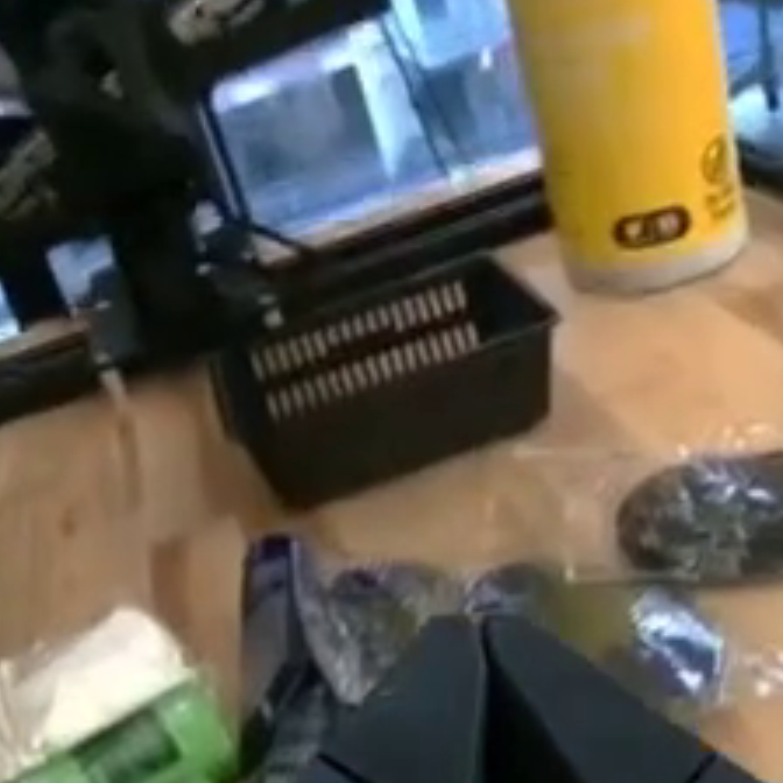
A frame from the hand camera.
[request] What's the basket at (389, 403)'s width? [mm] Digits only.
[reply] 148
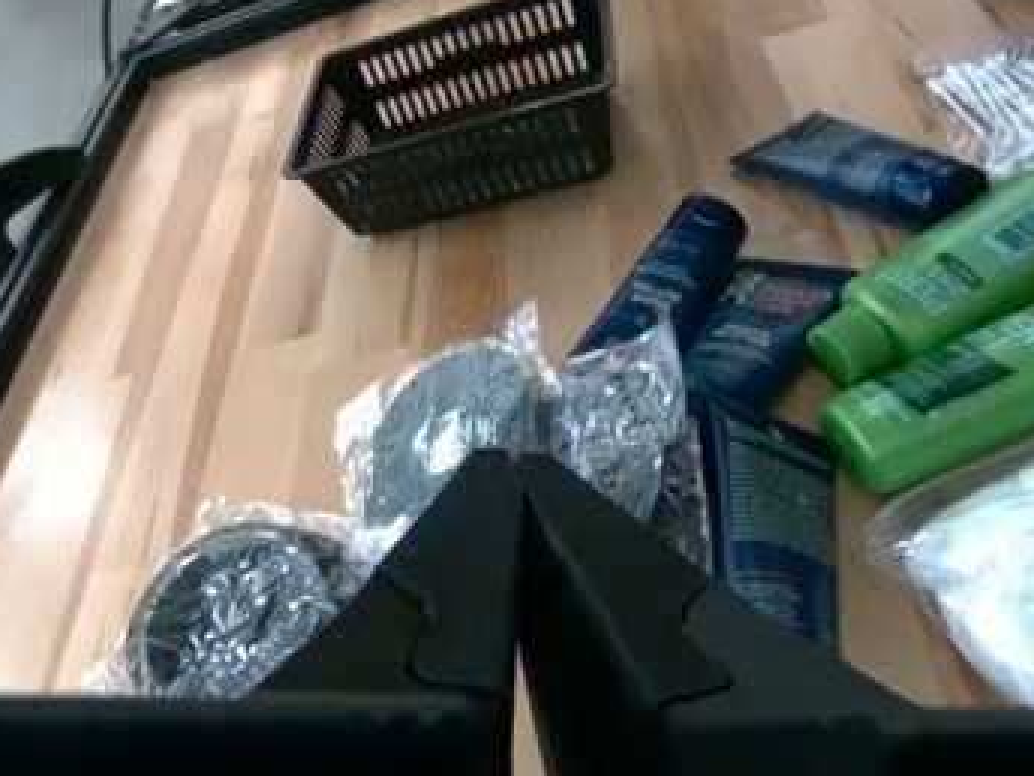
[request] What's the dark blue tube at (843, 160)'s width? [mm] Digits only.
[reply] 29
